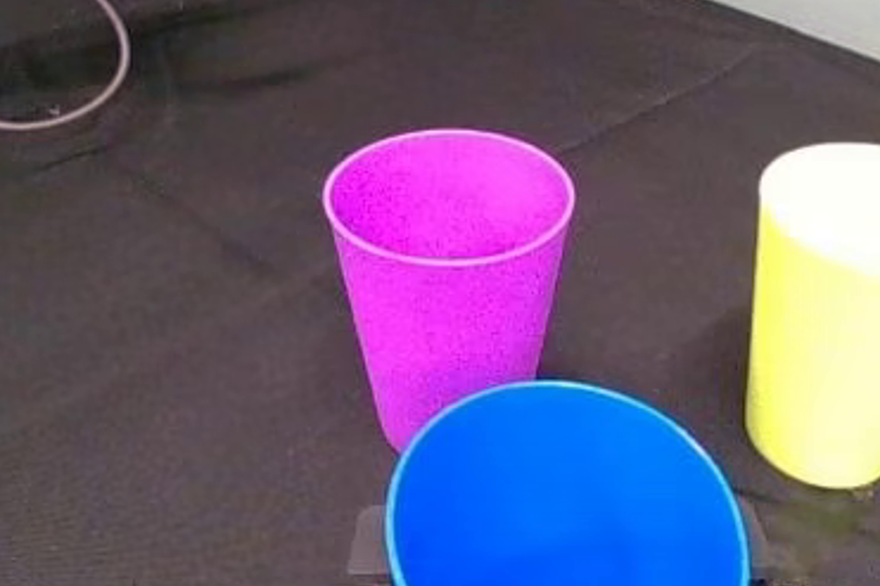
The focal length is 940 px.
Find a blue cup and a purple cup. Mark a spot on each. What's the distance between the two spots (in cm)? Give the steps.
Blue cup: at (558, 520), depth ≈ 18.2 cm
Purple cup: at (447, 271), depth ≈ 21.2 cm
Gap across the image ≈ 5.3 cm
Depth gap = 21.2 - 18.2 = 3.0 cm
Distance = sqrt(gap across the image^2 + depth gap^2) = sqrt(5.3^2 + 3.0^2) = 6.1 cm
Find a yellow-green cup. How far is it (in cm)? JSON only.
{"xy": [871, 311], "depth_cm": 21.8}
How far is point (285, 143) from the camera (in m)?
0.417
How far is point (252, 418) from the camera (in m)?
0.282
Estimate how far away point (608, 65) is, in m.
0.489
